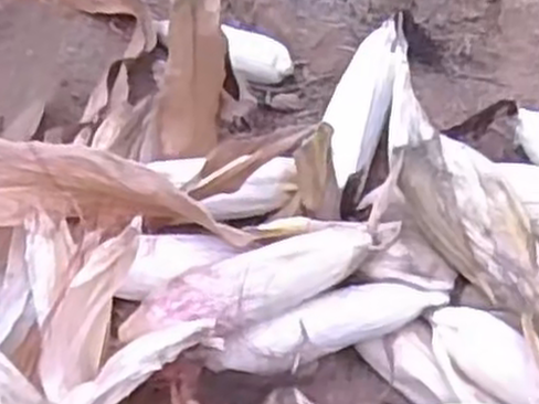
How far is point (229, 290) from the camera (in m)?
0.703
